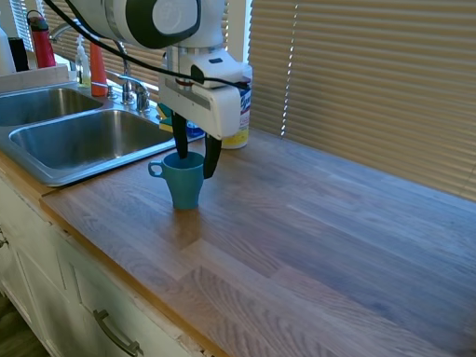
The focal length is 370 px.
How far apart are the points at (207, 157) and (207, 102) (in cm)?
9.7
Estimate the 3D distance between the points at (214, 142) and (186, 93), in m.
0.09
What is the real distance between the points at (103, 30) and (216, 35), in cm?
15.6
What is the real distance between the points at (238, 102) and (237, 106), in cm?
0.5
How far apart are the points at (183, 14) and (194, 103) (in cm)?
14.7
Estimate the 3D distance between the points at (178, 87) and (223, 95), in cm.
12.2
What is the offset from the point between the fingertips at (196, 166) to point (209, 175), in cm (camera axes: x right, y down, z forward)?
2.3, 2.0, -3.8
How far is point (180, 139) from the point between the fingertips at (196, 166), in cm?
5.8
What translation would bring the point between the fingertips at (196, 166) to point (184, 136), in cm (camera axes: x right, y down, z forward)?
-2.1, -5.6, 0.2
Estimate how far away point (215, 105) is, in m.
0.52
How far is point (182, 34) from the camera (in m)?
0.47
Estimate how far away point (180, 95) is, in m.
0.61
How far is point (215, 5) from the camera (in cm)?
49.5
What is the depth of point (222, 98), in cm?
51.6
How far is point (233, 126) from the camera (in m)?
0.54
